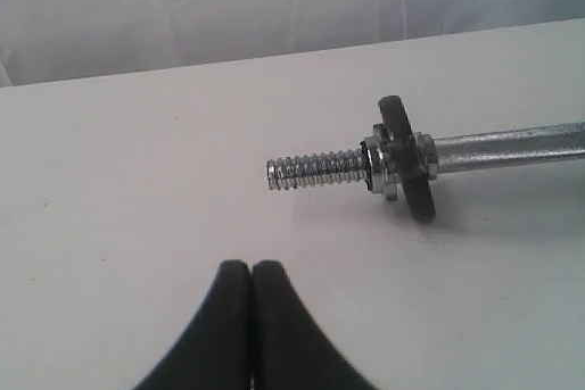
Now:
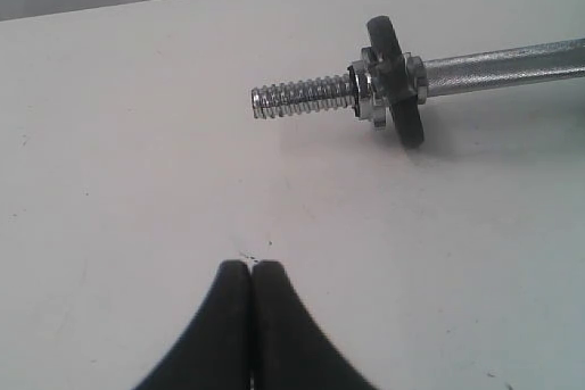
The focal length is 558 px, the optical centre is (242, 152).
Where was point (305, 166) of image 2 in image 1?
[318, 238]
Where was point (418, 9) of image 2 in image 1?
[427, 84]
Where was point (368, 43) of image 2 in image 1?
[380, 120]
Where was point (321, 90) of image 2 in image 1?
[334, 164]
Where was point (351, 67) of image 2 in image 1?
[363, 142]
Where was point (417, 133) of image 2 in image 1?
[428, 209]
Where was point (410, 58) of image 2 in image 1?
[420, 137]
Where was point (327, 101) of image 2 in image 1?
[340, 175]
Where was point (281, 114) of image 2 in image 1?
[295, 186]
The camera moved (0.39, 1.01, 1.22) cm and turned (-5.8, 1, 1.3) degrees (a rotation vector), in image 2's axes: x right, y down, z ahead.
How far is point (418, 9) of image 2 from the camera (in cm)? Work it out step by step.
Match in image 1: (427, 84)
Lens distortion: small
Corrected for the turn = (427, 84) rotated by (5.8, -1, -1.3) degrees = (417, 22)
Disparity in y = 22 - 9 = 13 px
Pixels from centre = 22 - 152 = -130 px
Depth = (focal length × move down - pixels from centre × move ahead) / disparity = (558 × 1.01 - (-130) × 1.22) / 13 = (563.58 - (-158.6)) / 13 = 722.18 / 13 = 55.6 cm
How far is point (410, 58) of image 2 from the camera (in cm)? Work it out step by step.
Match in image 1: (420, 137)
Lens distortion: small
Corrected for the turn = (420, 137) rotated by (5.8, -1, -1.3) degrees = (410, 76)
Disparity in y = 76 - 58 = 18 px
Pixels from centre = 76 - 152 = -76 px
Depth = (focal length × move down - pixels from centre × move ahead) / disparity = (558 × 1.01 - (-76) × 1.22) / 18 = (563.58 - (-92.72)) / 18 = 656.3 / 18 = 36.5 cm
